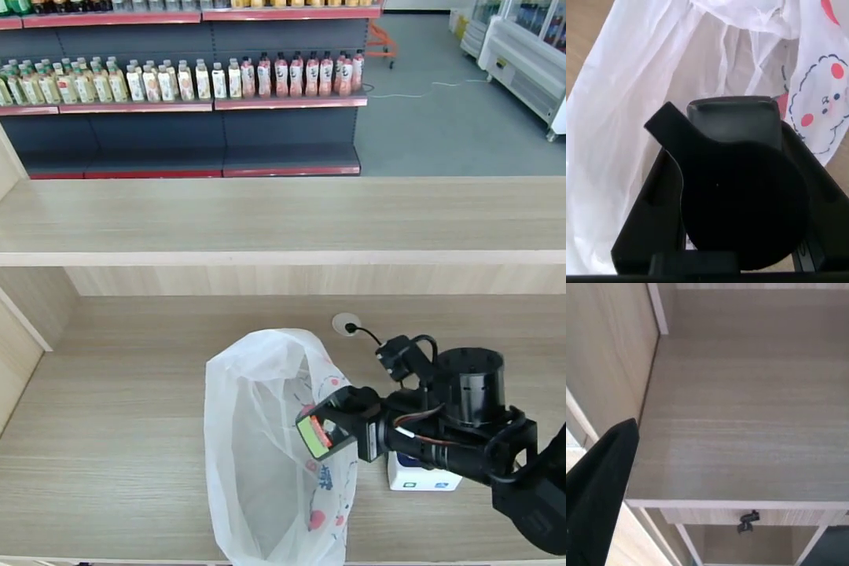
Can you measure the spot at (781, 298) to the spot at (644, 506) in millimeters?

496 mm

What's the distance to the spot at (804, 343) from the camera position in millimeters?

605 mm

Say which is more distant from the camera: the spot at (675, 383) or the spot at (727, 562).

the spot at (727, 562)

Measure the spot at (675, 383) to the spot at (804, 343), straight line. Use millimeters.

249 mm

Quick one: depth of the spot at (781, 298) in millimeters?

685 mm

Give the depth of the spot at (686, 514) relative to the camera. Use millimeters.

526 mm

i need the depth for the spot at (771, 465)
Use millimeters.

461 mm

Work out how far the spot at (771, 465) is from the spot at (686, 514). Use millimeters.

164 mm

